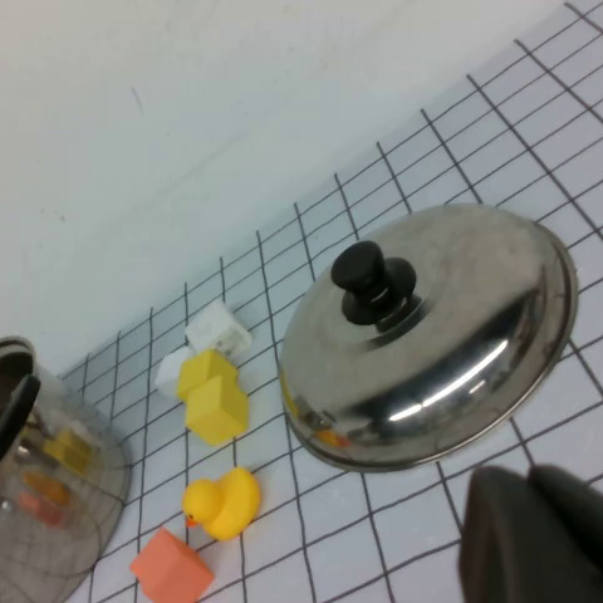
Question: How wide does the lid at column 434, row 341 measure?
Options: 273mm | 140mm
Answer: 140mm

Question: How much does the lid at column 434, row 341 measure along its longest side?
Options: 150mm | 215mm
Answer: 215mm

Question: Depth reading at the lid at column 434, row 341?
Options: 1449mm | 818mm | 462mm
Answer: 462mm

